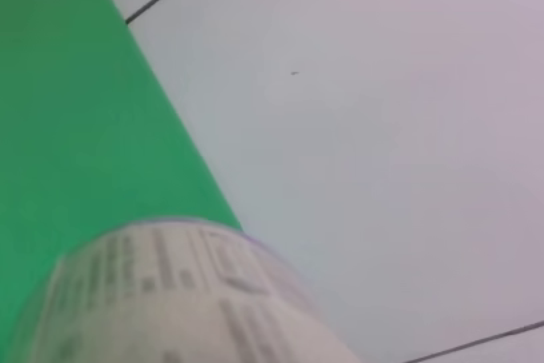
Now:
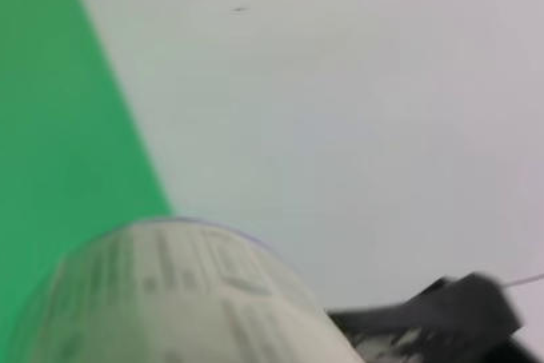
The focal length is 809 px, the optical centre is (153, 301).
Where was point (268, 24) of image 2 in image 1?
[321, 97]
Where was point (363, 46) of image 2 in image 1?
[413, 106]
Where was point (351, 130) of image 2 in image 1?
[412, 183]
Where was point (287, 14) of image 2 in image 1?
[337, 85]
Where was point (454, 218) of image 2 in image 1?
[527, 258]
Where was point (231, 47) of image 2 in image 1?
[289, 120]
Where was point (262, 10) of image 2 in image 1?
[313, 85]
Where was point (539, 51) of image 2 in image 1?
out of view
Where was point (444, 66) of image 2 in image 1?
[494, 116]
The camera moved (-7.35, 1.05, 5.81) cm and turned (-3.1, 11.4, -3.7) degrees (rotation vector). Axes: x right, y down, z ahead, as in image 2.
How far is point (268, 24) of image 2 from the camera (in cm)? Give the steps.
Match in image 1: (321, 97)
Lens distortion: small
Without the rotation = (321, 97) rotated by (3.1, -11.4, 3.7) degrees = (173, 61)
Parallax in x = 173 - 268 = -95 px
Pixels from centre = 173 - 153 = 20 px
Depth = (focal length * move right - pixels from centre * move ahead) / parallax = (809 * (-7.35) - 20 * 5.81) / (-95) = (-5946.15 - 116.2) / (-95) = -6062.35 / (-95) = 63.8 cm
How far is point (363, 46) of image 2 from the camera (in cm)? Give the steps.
Match in image 1: (413, 106)
Lens distortion: small
Without the rotation = (413, 106) rotated by (3.1, -11.4, 3.7) degrees = (259, 80)
Parallax in x = 259 - 363 = -104 px
Pixels from centre = 259 - 153 = 106 px
Depth = (focal length * move right - pixels from centre * move ahead) / parallax = (809 * (-7.35) - 106 * 5.81) / (-104) = (-5946.15 - 615.86) / (-104) = -6562.01 / (-104) = 63.1 cm
